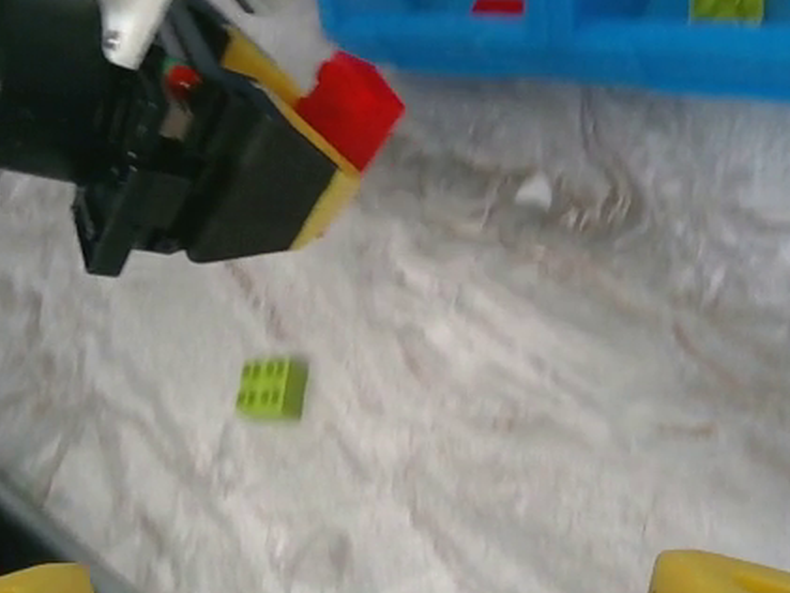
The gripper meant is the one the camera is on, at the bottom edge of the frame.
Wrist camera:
Is the arm lined up on the red brick, give or take 5 centimeters? Answer yes or no.
Yes
How far is the red brick in front of your fingers, counting only the gripper's forward direction, in centimetres?
About 20.4 centimeters
